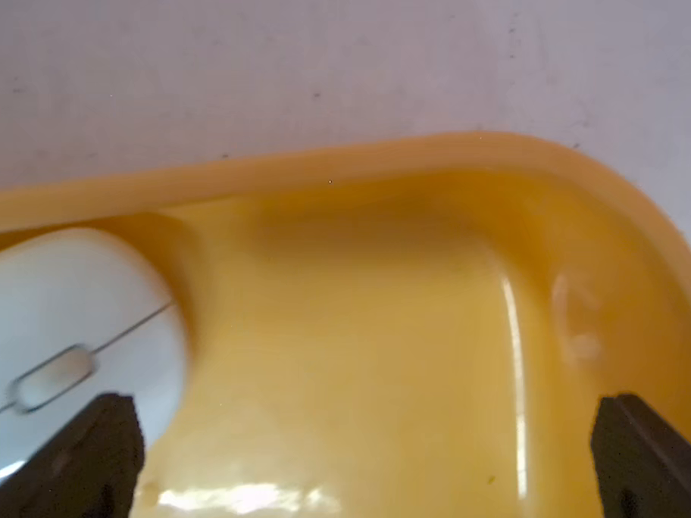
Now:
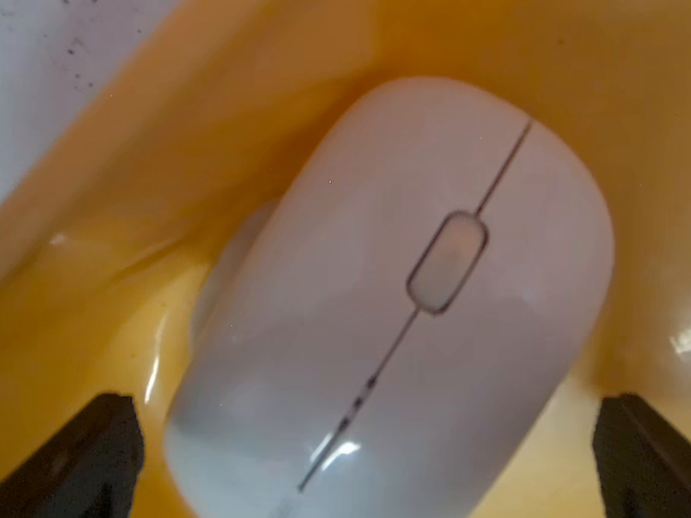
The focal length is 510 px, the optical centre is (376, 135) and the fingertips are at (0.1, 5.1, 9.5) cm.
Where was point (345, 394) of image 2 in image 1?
out of view
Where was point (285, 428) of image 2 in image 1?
out of view
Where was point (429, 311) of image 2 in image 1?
[19, 409]
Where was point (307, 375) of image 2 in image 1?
out of view
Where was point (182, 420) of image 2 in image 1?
out of view
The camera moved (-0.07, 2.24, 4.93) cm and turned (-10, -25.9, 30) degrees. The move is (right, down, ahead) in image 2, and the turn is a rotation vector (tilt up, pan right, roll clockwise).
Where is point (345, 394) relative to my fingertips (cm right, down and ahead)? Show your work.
Same point in image 1: out of view, so can't triangulate
Depth by eye ≈ 8.2 cm
Right of the camera ≈ -0.5 cm
Down from the camera ≈ 3.9 cm
From the fingertips = (right, down, depth) - fingertips = (-0.5, 3.9, 8.2) - (0.1, 5.1, 9.5) = (-0.6, -1.2, -1.3) cm
Between the fingers? maybe
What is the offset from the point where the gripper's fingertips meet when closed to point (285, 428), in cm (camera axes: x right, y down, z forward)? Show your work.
Same point in image 1: out of view, so can't triangulate
Depth by eye ≈ 8.3 cm
Right of the camera ≈ -1.5 cm
Down from the camera ≈ 4.5 cm
From the fingertips = (right, down, depth) - fingertips = (-1.5, 4.5, 8.3) - (0.1, 5.1, 9.5) = (-1.6, -0.6, -1.2) cm
Between the fingers? maybe
